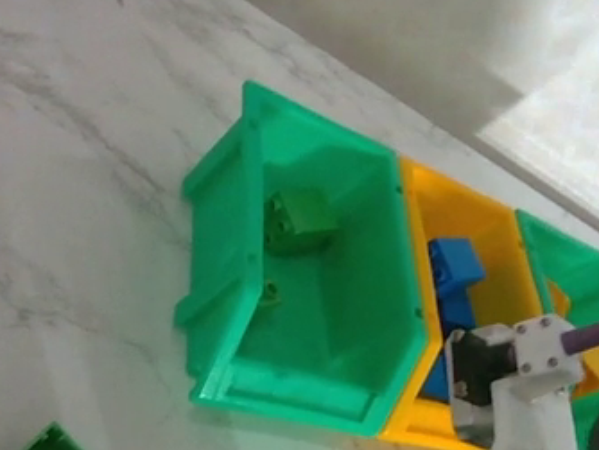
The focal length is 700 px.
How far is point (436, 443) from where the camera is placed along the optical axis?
43.2cm

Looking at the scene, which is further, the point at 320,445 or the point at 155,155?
the point at 155,155

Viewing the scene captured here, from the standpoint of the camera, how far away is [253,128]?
1.302 feet

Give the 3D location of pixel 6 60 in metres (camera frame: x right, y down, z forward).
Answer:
(-0.174, -0.098, 0.410)

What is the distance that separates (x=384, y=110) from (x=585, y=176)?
10.97 inches

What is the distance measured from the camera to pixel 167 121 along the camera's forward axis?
0.468 m

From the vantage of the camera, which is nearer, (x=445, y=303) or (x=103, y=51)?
(x=103, y=51)

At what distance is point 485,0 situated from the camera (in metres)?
0.620

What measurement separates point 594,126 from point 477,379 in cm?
55.6

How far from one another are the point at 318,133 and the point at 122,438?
214mm

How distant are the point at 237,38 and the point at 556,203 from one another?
0.436 m

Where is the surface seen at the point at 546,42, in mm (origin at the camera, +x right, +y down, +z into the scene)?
(225, -167, 651)

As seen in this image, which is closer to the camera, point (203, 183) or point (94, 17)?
point (203, 183)

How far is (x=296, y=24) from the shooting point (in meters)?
0.641

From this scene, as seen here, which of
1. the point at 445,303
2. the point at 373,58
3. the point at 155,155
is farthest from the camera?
the point at 373,58

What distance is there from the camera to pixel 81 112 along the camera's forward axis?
42.7cm

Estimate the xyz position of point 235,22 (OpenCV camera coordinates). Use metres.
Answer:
(-0.052, -0.165, 0.573)

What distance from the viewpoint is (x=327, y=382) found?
38.0 cm

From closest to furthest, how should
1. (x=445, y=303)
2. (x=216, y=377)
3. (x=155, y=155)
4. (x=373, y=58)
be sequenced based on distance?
(x=216, y=377) → (x=155, y=155) → (x=445, y=303) → (x=373, y=58)

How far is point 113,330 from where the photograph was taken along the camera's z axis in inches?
14.42

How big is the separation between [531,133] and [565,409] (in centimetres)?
53.1

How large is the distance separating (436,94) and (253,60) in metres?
0.222

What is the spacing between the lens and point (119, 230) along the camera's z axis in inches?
15.76
